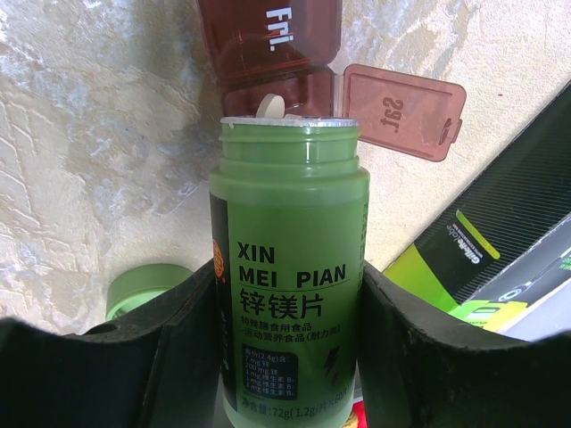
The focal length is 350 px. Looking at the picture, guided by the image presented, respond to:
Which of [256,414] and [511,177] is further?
[511,177]

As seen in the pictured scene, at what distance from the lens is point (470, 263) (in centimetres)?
21.0

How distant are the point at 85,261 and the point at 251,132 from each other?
128mm

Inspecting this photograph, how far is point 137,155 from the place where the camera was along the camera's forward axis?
136 mm

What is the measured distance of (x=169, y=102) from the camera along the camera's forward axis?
126 millimetres

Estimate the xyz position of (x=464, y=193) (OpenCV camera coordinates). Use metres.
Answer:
(0.109, -0.017, 0.222)

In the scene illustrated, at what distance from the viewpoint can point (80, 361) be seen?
44 millimetres

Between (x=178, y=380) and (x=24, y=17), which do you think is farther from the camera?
(x=24, y=17)

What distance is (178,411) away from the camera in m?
0.076

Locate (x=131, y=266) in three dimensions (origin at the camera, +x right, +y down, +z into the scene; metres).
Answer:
(-0.082, 0.024, 0.178)

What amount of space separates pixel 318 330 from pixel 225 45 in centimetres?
8.3

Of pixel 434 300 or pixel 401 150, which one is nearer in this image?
pixel 401 150

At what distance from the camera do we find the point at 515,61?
0.162m

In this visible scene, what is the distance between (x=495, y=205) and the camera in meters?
0.203

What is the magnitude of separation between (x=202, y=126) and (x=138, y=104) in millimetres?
24

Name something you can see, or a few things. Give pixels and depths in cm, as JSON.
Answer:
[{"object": "white pill", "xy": [272, 105], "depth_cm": 10.7}, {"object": "green pill bottle", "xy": [290, 267], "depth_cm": 9.0}]

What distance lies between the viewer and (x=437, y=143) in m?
0.113

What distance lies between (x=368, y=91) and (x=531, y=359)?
0.095m
